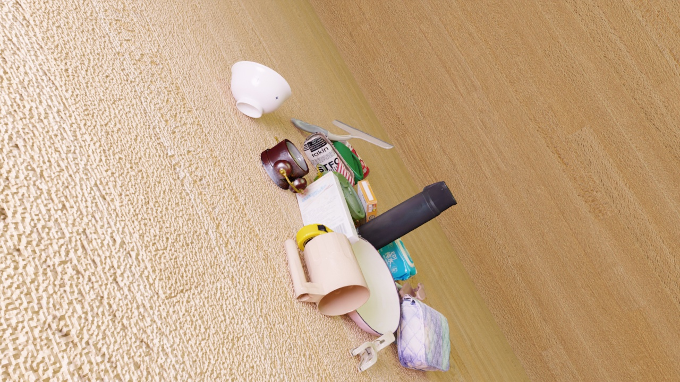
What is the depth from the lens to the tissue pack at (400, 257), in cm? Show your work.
Edges: (389, 243), (408, 278)
True size across the line of sight ~ 10.3 cm
Size in pixels = sqrt((408 - 389)**2 + (278 - 243)**2) = 40 px
Focal length ~ 490 px
Depth = focal length * true size / size in pixels = 490 * 10.3 / 40 = 126.2 cm
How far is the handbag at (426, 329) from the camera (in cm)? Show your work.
Edges: (414, 297), (414, 369)
True size across the line of sight ~ 15.0 cm
Size in pixels = 369 - 297 = 72 px
Depth = focal length * true size / size in pixels = 490 * 15.0 / 72 = 102.1 cm
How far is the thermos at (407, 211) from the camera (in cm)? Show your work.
Edges: (366, 240), (449, 189)
True size across the line of sight ~ 21.9 cm
Size in pixels = sqrt((449 - 366)**2 + (240 - 189)**2) = 97 px
Depth = focal length * true size / size in pixels = 490 * 21.9 / 97 = 110.6 cm
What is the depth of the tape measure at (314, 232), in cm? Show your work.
Edges: (298, 248), (330, 229)
True size across the line of sight ~ 6.1 cm
Size in pixels = sqrt((330 - 298)**2 + (248 - 229)**2) = 37 px
Depth = focal length * true size / size in pixels = 490 * 6.1 / 37 = 80.8 cm
